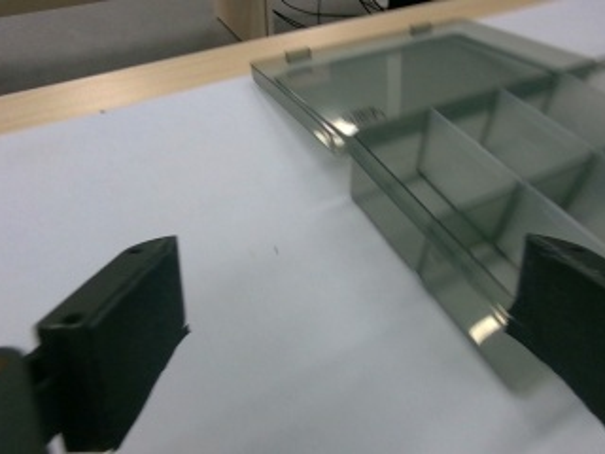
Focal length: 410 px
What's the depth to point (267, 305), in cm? 18
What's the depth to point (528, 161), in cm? 22
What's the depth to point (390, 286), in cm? 19
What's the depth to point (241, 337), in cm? 17
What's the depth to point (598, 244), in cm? 15
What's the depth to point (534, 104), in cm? 25
